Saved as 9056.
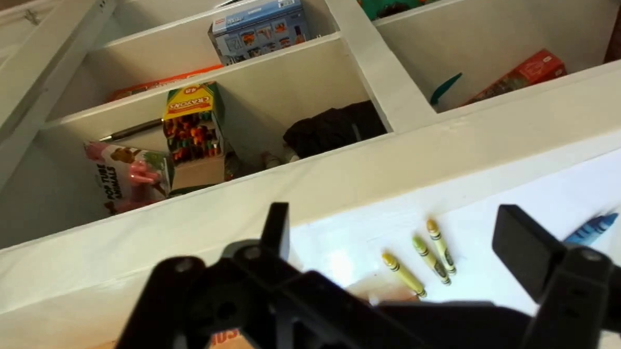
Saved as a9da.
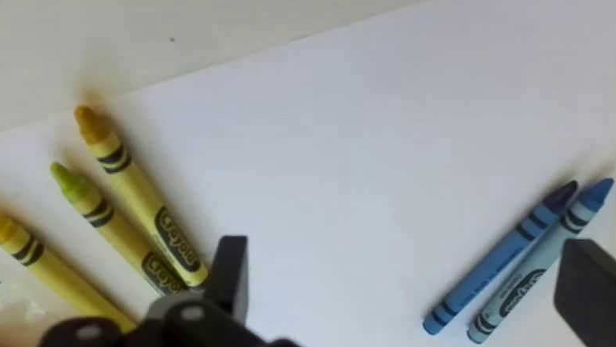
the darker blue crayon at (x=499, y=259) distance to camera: 8.9 in.
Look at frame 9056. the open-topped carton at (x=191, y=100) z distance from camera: 22.5 in.
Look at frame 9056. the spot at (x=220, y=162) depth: 21.6 in.
